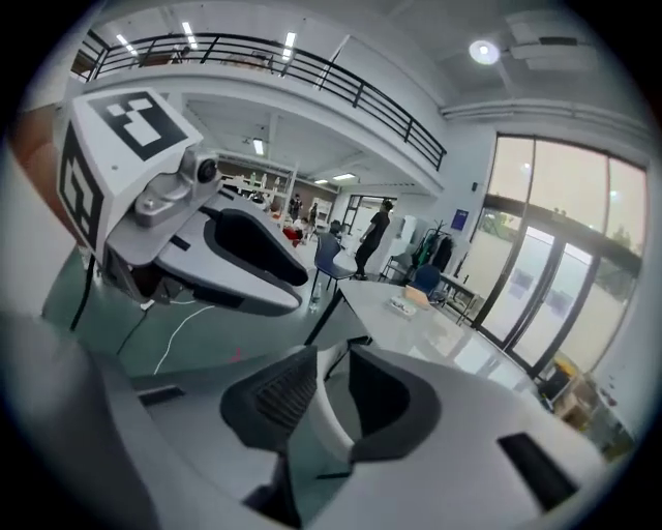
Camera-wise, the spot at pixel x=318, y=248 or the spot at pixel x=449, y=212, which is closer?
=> Measured from the camera, the closer of the spot at pixel x=318, y=248 and the spot at pixel x=449, y=212 is the spot at pixel x=318, y=248.
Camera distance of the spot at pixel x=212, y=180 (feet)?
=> Along the camera's viewing axis, the spot at pixel x=212, y=180 is 0.3 ft out.
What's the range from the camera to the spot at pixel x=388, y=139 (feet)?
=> The z-distance from the camera to the spot at pixel x=388, y=139 is 7.0 ft.
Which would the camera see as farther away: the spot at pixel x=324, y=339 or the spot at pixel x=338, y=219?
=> Of the spot at pixel x=324, y=339 and the spot at pixel x=338, y=219, the one with the larger depth is the spot at pixel x=338, y=219.
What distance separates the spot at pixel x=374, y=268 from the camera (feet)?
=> The estimated depth of the spot at pixel x=374, y=268 from the camera is 14.0 ft.
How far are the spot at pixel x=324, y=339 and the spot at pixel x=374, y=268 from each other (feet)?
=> The distance from the spot at pixel x=324, y=339 to the spot at pixel x=374, y=268 is 10.4 ft.
